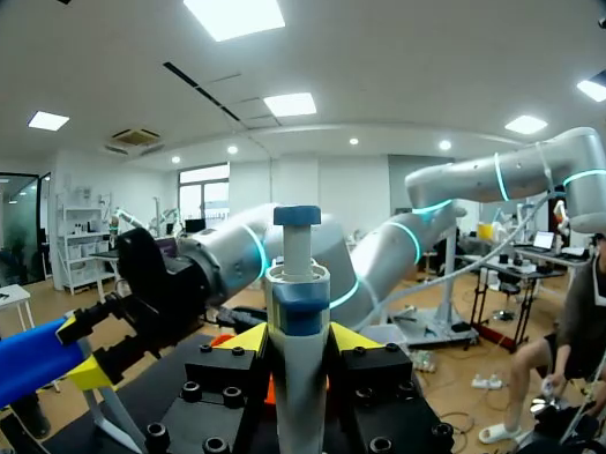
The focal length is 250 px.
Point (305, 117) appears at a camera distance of 3.46 m.
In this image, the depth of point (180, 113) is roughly 2.81 m.
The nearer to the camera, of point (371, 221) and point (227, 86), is point (227, 86).
